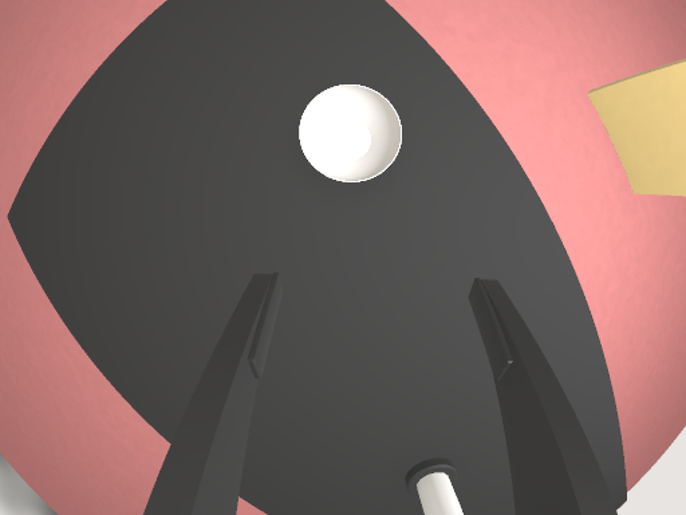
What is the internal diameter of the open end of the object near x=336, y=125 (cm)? 10
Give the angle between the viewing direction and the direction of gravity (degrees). 10
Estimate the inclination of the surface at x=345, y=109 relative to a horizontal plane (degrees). 42
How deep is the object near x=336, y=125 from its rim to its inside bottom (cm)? 4
